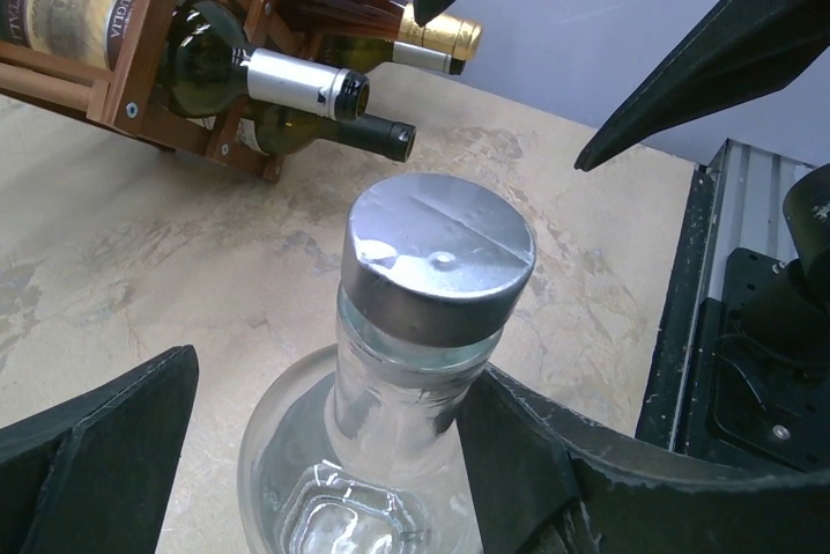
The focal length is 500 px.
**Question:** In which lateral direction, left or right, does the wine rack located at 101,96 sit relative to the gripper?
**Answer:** left

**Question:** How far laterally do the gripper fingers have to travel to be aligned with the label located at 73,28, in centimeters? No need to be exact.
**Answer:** left by 15 centimeters

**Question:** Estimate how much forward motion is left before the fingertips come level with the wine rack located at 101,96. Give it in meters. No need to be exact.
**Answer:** around 0.15 meters

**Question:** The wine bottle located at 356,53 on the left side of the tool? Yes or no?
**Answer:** no

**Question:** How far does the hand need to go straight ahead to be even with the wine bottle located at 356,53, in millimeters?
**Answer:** around 416 millimeters

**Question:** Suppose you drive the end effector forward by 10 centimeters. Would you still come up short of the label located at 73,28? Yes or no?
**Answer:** yes

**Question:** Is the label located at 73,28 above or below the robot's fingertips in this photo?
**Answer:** above

